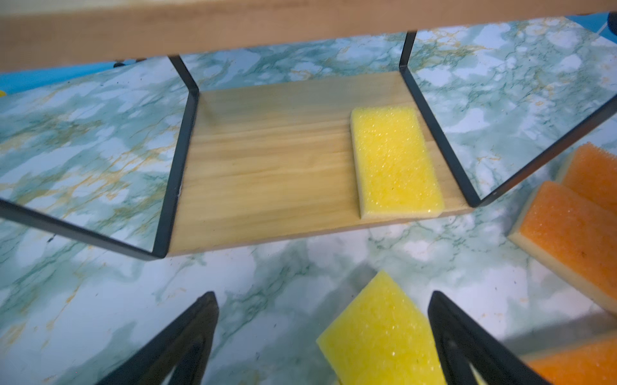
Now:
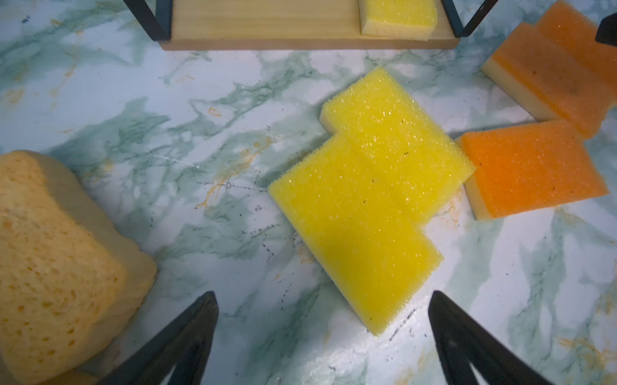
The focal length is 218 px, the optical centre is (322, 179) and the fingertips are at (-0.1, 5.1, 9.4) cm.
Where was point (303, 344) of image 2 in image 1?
out of view
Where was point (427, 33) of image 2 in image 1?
[436, 213]
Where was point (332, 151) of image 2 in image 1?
out of view
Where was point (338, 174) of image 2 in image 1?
out of view
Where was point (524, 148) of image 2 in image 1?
out of view
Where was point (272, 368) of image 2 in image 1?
out of view
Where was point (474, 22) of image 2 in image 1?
[494, 195]
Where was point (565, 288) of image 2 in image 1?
out of view
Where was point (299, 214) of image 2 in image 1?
out of view
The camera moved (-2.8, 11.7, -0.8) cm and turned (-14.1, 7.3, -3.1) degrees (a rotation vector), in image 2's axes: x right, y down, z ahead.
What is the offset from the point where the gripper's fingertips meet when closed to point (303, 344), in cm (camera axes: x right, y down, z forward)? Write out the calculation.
Match in image 1: out of view, so can't triangulate
Depth by eye ~ 14.5 cm
Right of the camera ~ -1.3 cm
Down from the camera ~ 10.4 cm
From the fingertips = (right, down, depth) - fingertips = (-1.3, 10.4, 14.5) - (-0.1, 5.1, 9.4) = (-1.2, 5.3, 5.1) cm
Between the fingers? no
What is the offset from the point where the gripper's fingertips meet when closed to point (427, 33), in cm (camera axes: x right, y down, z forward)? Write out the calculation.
Match in image 1: (436, 213)
Lens distortion: small, but non-square pixels can throw off triangulation
Depth by eye ~ 21.3 cm
Right of the camera ~ 10.3 cm
Down from the camera ~ -13.3 cm
From the fingertips = (right, down, depth) - fingertips = (10.3, -13.3, 21.3) - (-0.1, 5.1, 9.4) = (10.4, -18.4, 11.9) cm
Between the fingers? no
